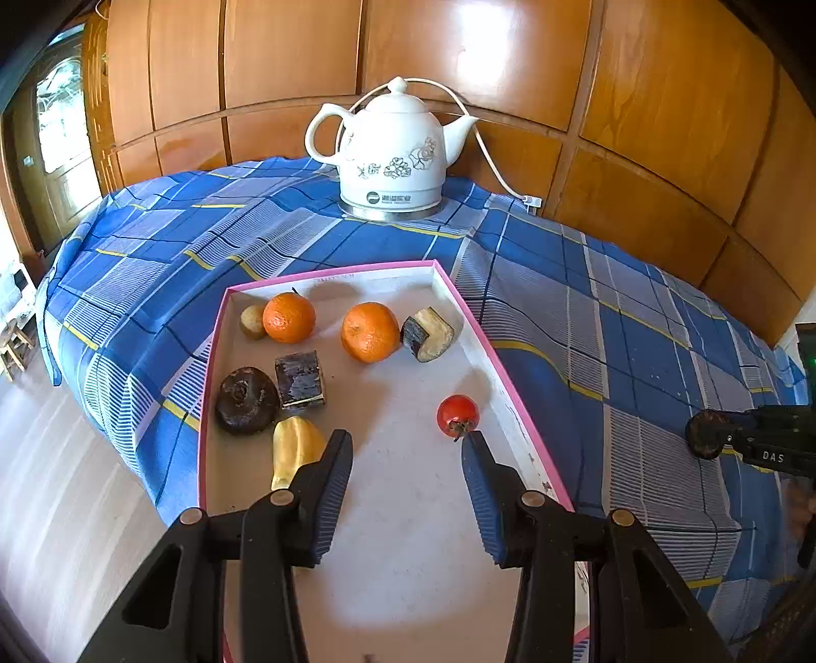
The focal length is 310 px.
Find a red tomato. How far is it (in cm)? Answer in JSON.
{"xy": [458, 416], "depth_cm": 17.8}
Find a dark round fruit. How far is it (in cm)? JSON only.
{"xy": [248, 401], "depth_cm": 17.1}
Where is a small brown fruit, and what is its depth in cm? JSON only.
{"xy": [251, 322], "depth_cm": 21.8}
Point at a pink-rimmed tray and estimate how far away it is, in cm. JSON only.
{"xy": [400, 493], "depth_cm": 16.7}
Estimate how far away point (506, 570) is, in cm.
13.8
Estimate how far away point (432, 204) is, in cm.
40.2
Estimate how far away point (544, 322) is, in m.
0.280
